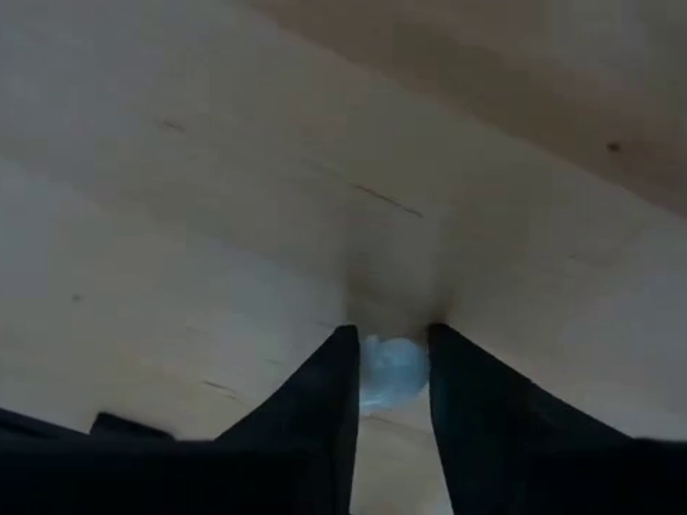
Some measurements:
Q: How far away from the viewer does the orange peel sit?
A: orange peel not visible
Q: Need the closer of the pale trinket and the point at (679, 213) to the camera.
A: the point at (679, 213)
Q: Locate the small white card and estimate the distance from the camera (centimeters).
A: not visible
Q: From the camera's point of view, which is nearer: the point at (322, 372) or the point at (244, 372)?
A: the point at (322, 372)
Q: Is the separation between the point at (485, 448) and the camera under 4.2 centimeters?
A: no
